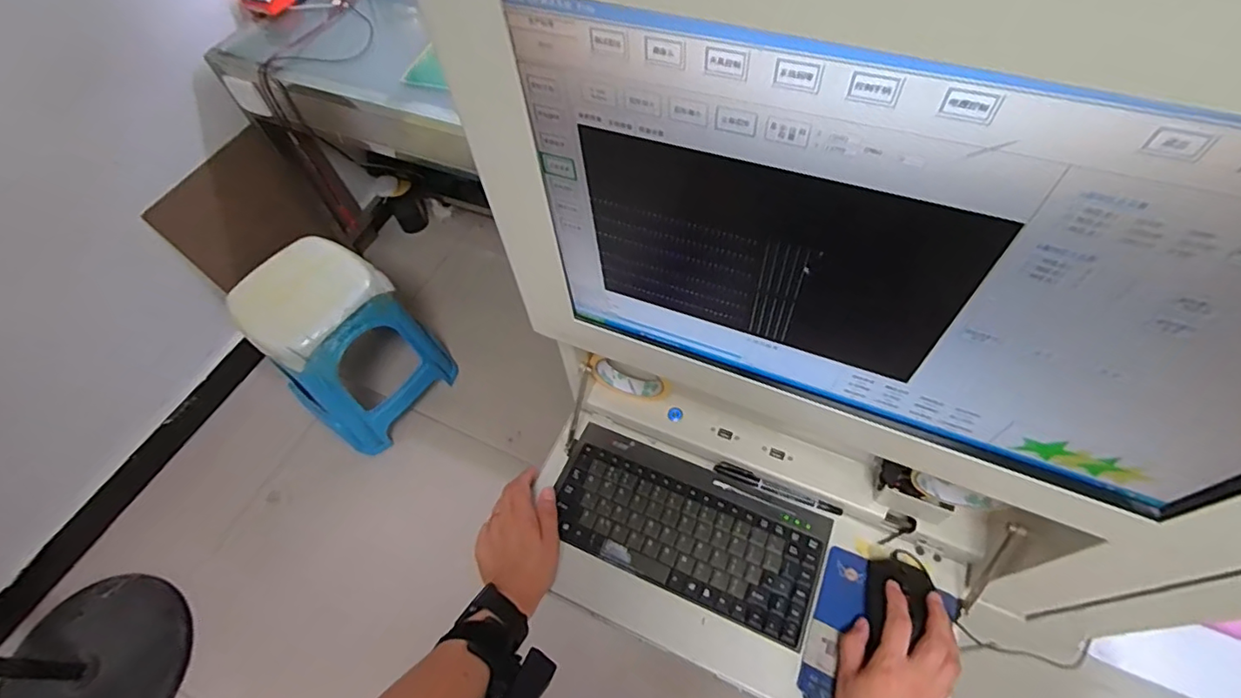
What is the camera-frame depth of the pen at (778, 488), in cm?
62.1
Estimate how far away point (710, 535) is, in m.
0.606
